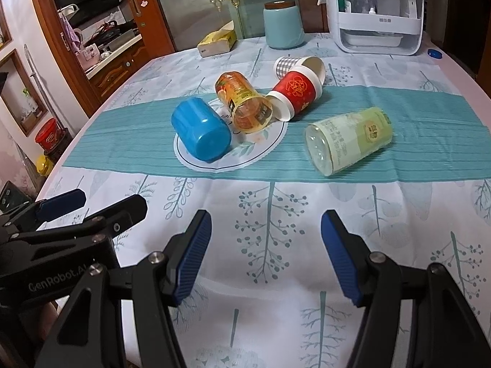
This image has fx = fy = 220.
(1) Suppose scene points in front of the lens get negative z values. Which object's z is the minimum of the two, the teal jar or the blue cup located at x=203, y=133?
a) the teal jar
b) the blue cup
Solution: a
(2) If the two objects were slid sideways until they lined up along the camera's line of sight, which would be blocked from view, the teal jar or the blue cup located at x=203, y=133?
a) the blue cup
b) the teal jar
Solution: b
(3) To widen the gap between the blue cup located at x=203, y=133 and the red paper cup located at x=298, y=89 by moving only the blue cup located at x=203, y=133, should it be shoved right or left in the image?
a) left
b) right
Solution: a
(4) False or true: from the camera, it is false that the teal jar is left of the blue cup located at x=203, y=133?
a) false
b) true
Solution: b
